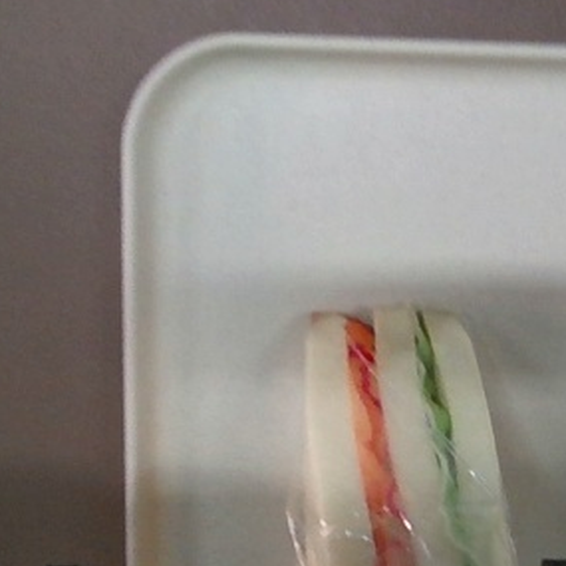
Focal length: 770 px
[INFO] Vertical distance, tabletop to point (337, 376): 3.6 cm
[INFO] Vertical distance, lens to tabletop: 23.2 cm
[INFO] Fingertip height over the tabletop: 7.9 cm
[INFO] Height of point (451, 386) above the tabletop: 4.2 cm
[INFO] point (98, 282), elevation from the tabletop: 0.0 cm
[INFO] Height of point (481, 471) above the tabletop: 6.1 cm
